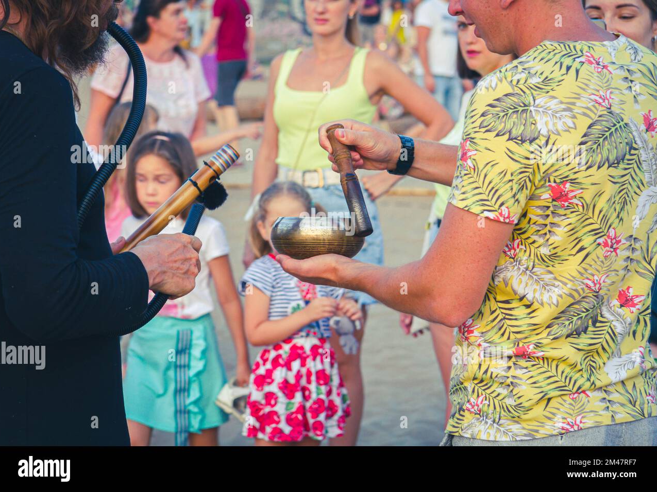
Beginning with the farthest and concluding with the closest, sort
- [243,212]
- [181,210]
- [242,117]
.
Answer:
1. [242,117]
2. [243,212]
3. [181,210]

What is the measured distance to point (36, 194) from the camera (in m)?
1.40

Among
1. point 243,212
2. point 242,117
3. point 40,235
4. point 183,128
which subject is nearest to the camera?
point 40,235

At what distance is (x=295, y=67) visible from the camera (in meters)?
3.94

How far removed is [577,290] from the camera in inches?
64.4

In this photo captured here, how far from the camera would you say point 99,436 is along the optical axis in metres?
1.67

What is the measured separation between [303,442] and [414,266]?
1.68m

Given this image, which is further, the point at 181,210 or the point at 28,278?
the point at 181,210

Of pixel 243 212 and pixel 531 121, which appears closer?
pixel 531 121

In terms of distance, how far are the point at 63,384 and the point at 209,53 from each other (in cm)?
1059

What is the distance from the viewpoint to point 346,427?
3561mm

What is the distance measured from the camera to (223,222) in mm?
8545

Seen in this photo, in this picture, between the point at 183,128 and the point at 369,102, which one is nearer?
the point at 369,102

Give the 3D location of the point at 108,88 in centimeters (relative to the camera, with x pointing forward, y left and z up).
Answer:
(416, 115, 82)

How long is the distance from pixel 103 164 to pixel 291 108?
2.18 meters

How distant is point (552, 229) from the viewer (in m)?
1.62

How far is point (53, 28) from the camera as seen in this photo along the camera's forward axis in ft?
5.08

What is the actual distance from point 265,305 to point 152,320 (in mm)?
554

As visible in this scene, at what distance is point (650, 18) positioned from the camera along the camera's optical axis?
2.74 metres

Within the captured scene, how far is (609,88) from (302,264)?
798 millimetres

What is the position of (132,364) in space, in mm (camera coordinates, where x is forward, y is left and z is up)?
(3401, 840, -508)

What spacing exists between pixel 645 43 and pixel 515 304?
153cm

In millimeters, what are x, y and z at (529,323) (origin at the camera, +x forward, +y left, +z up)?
(1652, -418, -162)
